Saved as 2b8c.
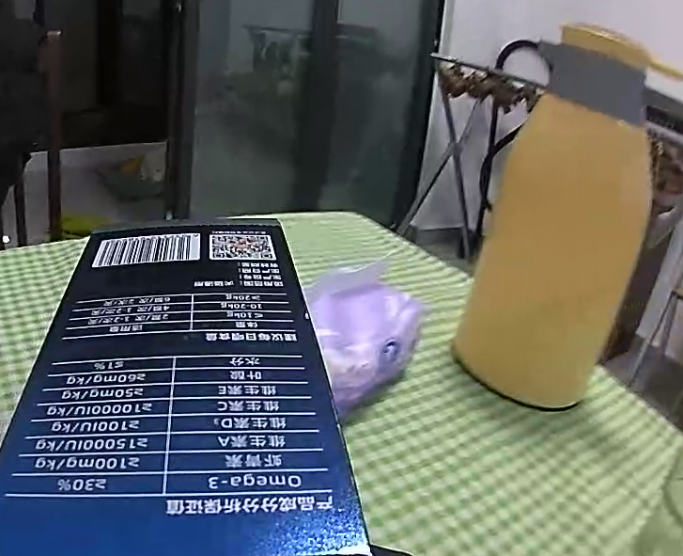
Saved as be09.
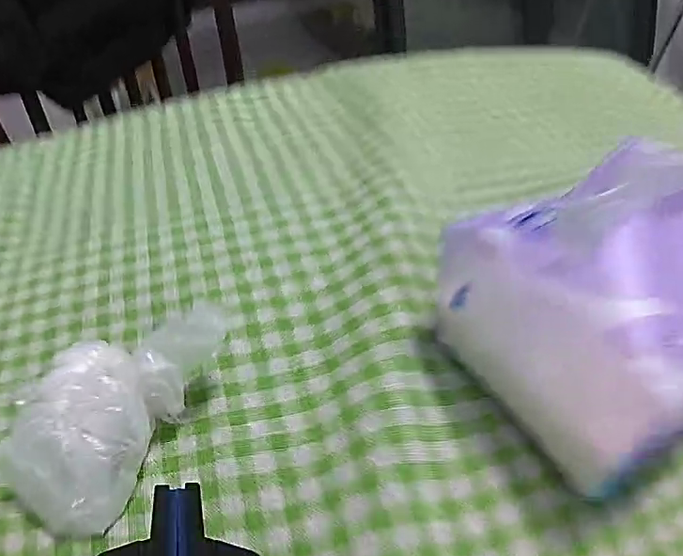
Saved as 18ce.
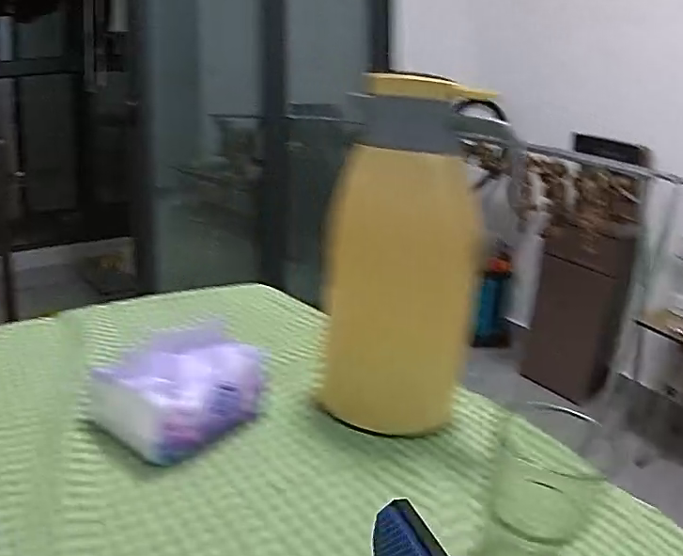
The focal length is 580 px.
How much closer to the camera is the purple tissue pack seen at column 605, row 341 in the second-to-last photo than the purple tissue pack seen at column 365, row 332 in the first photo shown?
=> 24.9cm.
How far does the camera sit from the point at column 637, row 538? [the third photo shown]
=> 40.1cm.
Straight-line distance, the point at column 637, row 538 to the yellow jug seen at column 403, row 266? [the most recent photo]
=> 30.3cm.
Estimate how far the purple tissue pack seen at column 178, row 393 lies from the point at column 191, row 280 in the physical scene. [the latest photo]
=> 208.1cm.
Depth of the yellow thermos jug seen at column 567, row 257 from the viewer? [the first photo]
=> 44.3cm.
